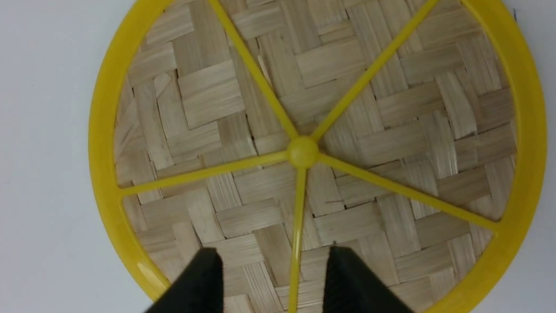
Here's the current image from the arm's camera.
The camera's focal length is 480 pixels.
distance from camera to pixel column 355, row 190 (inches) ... 8.7
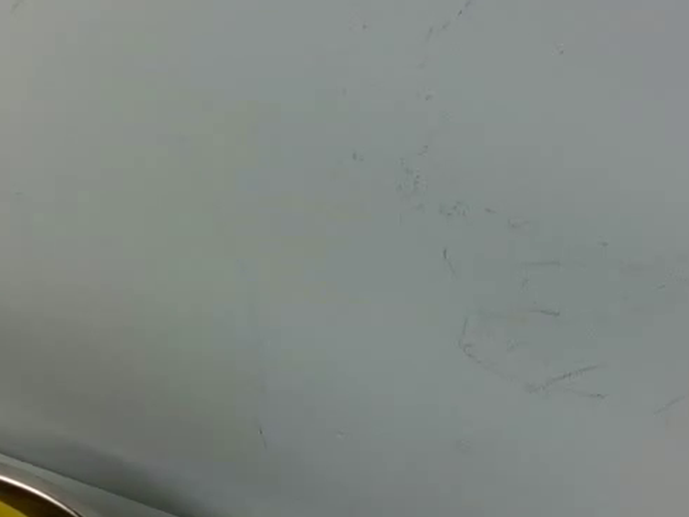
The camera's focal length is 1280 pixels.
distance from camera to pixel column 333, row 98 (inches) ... 16.8
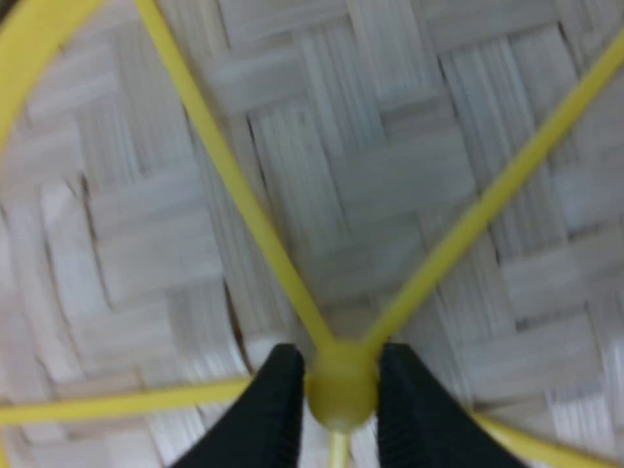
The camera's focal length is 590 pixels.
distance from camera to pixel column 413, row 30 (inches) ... 4.3
